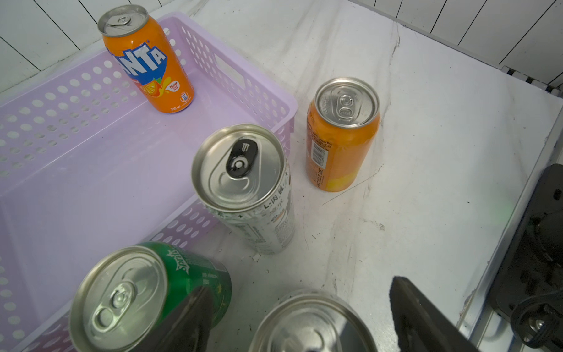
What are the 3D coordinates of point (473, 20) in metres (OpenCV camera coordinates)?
(0.337, -0.256, 0.354)

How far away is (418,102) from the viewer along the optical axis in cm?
29.4

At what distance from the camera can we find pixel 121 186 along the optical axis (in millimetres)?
272

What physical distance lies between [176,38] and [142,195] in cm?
22.4

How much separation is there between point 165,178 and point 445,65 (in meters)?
0.437

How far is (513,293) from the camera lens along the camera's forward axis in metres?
0.189

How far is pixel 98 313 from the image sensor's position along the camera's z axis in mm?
119

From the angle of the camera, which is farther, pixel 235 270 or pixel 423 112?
pixel 423 112

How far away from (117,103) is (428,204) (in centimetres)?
43.3

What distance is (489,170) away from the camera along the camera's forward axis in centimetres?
24.9

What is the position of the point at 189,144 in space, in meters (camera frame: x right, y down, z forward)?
(-0.123, -0.040, 0.290)

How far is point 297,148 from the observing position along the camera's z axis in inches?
10.84

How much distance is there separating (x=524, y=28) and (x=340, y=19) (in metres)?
0.285

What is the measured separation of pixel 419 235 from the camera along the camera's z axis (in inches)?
8.87

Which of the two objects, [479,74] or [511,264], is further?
[479,74]

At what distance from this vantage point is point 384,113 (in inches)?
11.42

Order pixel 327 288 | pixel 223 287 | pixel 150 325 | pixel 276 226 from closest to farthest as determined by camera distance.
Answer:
pixel 150 325, pixel 276 226, pixel 223 287, pixel 327 288

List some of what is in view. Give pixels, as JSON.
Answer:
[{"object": "silver-topped can", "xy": [313, 329]}]
